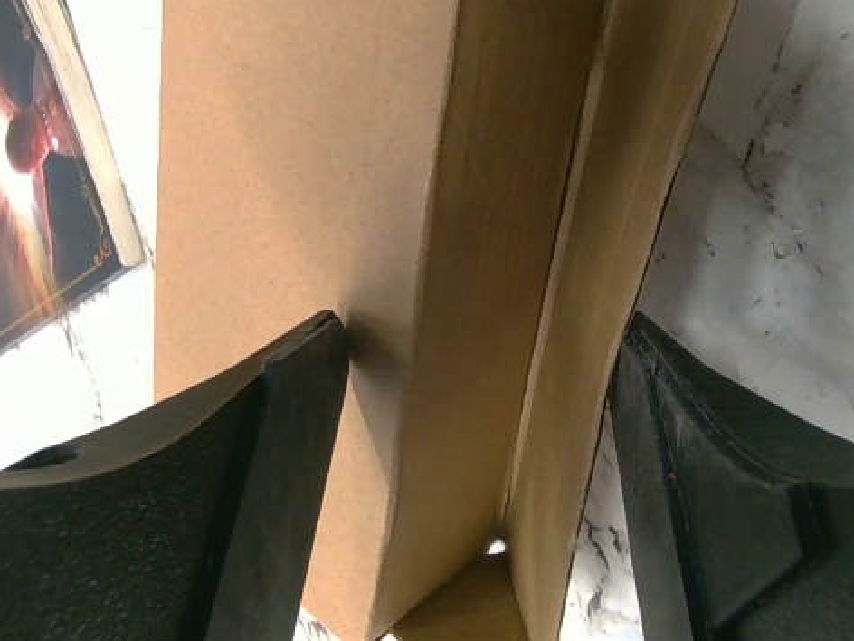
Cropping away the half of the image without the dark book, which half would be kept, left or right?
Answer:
Left.
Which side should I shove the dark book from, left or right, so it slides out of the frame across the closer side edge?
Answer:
Right.
